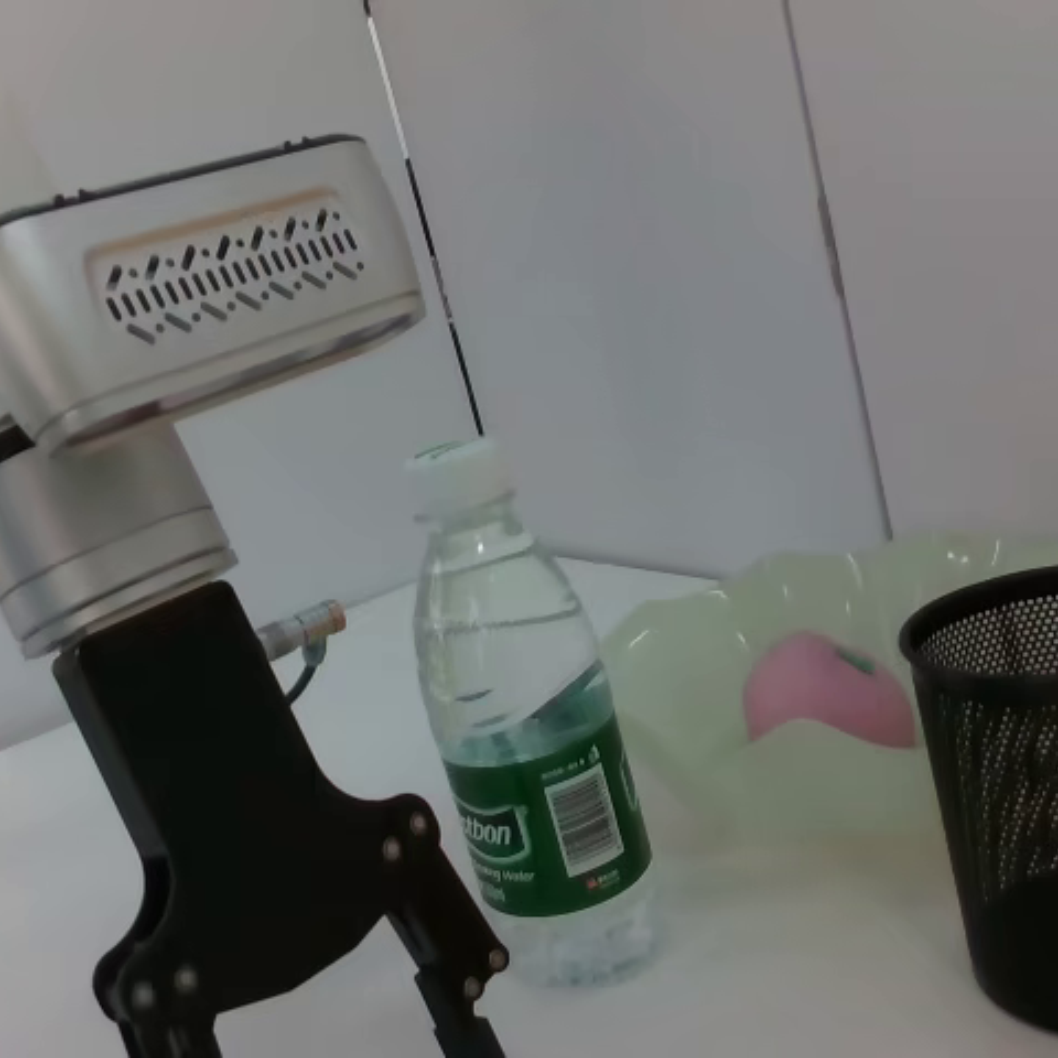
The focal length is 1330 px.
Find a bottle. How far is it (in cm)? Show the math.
Position in the image: (527, 772)
Edges: (449, 447), (595, 982)
Size in the image = sqrt((595 - 449)**2 + (982 - 447)**2) = 555 px
Actual size ~ 18.1 cm
Depth = focal length * actual size / size in the image = 1330 * 18.1 / 555 = 43.4 cm
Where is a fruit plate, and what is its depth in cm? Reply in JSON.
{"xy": [717, 642], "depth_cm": 60.9}
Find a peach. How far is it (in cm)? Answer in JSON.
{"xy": [825, 686], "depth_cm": 51.5}
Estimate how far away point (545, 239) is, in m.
0.882
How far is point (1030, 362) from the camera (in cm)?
58.2
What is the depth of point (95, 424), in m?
0.261
